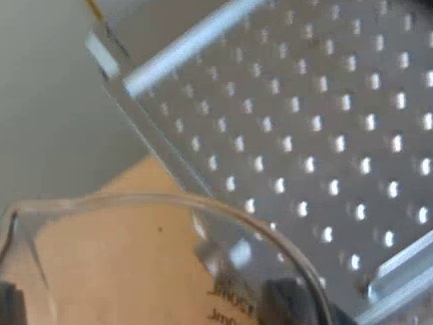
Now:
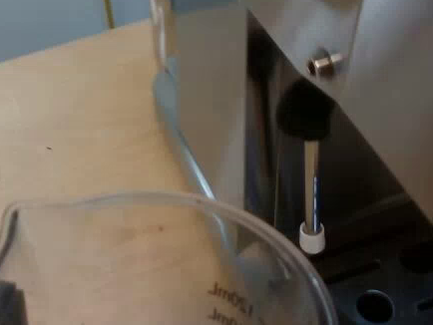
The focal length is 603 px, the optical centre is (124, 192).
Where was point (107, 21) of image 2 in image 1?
hidden
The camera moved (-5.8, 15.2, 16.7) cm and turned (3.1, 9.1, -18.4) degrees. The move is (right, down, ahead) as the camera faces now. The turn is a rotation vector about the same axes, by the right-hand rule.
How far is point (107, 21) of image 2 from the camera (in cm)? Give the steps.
In image 1: hidden, so can't triangulate
Estimated depth ≈ 111.1 cm
